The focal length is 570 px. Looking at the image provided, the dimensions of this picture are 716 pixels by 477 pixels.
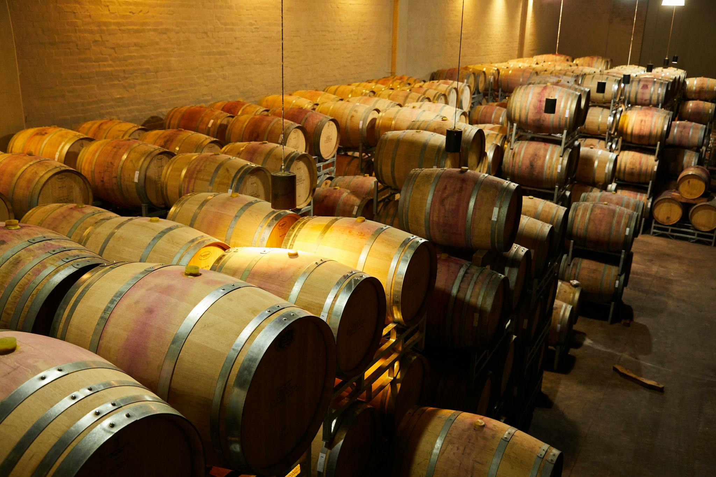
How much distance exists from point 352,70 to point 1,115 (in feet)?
29.1

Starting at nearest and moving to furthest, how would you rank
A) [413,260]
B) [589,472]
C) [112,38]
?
[413,260], [589,472], [112,38]

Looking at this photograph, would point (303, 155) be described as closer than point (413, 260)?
No

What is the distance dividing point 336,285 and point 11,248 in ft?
5.25

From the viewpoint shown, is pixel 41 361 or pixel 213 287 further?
pixel 213 287

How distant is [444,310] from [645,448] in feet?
9.12

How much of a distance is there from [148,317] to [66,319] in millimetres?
416

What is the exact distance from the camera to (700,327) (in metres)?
7.61

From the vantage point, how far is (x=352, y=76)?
14.3 m

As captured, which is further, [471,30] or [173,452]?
[471,30]

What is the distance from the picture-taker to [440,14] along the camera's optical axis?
16.8m

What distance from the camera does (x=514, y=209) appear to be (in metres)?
4.38

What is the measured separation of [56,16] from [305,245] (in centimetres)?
607

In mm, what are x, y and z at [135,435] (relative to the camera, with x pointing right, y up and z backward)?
(-632, -558, -1606)

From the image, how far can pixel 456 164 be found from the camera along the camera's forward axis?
6.11m

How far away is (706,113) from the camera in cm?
1452

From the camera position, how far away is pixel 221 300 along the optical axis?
7.41ft

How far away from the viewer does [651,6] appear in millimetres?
22531

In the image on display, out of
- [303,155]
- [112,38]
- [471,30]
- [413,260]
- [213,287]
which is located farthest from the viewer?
[471,30]

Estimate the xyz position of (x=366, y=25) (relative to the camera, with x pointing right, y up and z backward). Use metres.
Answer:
(0.21, 5.39, -14.35)

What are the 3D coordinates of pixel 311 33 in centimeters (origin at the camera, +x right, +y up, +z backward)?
(-103, 453, -1254)

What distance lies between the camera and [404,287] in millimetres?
3373

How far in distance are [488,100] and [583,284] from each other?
975 cm
